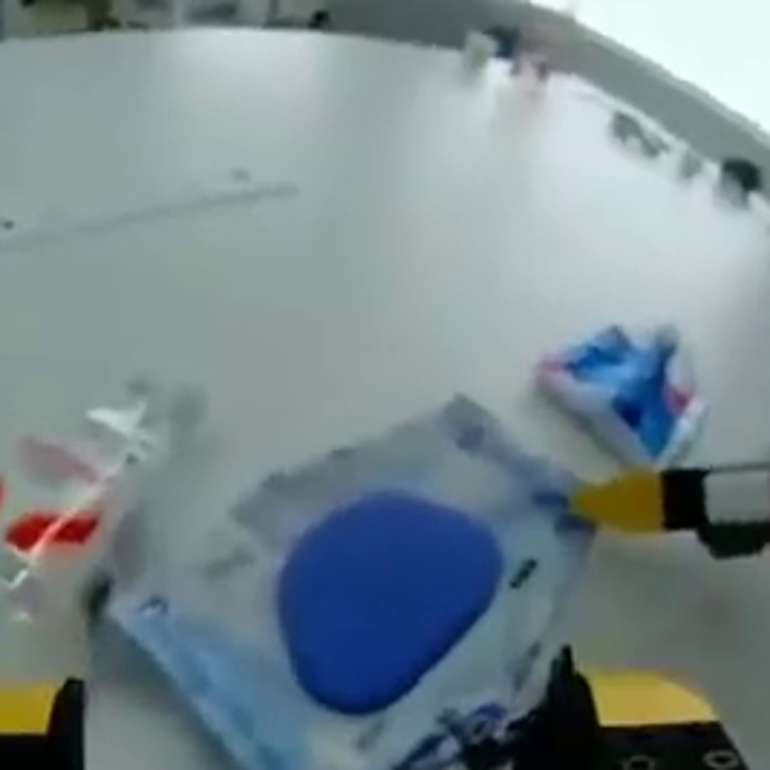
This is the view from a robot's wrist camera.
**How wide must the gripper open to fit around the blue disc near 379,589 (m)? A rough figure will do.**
0.07m

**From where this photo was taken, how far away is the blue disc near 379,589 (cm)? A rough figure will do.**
23cm

